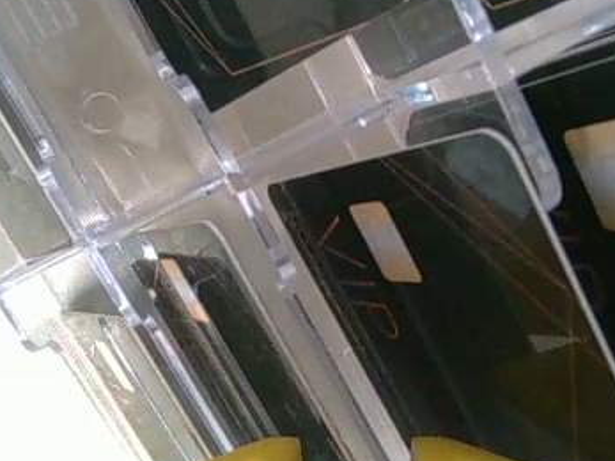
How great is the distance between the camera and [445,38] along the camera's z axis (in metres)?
0.06

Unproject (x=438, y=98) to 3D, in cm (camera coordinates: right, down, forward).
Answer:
(1.3, -1.3, 6.8)

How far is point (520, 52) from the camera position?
62 millimetres

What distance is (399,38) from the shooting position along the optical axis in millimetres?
67

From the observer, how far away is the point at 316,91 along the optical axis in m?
0.08

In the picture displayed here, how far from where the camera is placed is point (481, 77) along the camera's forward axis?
0.06 m

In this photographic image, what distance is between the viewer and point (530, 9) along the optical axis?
6.0cm

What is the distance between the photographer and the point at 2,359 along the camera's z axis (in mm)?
155

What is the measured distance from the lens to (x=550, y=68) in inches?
2.40

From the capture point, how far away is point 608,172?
0.203 ft

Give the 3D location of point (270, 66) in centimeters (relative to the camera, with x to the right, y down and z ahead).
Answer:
(-0.4, -1.9, 7.9)
